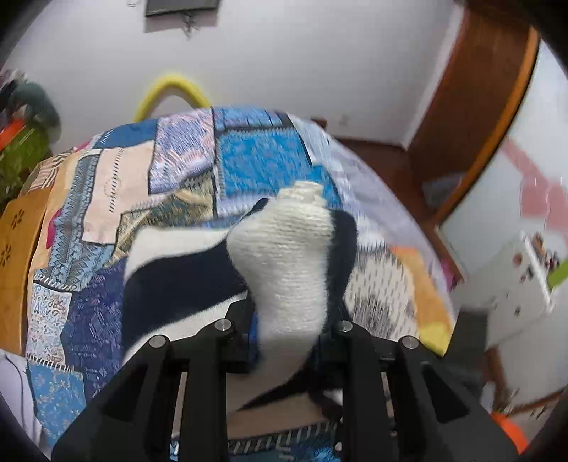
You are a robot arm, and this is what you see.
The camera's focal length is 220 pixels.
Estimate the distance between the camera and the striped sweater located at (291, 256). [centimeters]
about 7.5 cm
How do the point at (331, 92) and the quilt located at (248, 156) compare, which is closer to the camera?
the quilt located at (248, 156)
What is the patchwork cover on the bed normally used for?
It is used to cover a bed and keep a person warm.
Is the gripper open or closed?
Closed on the fabric
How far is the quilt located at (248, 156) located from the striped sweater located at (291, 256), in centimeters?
about 47.1 cm
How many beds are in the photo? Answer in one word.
One
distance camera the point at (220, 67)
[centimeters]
about 99.2 cm
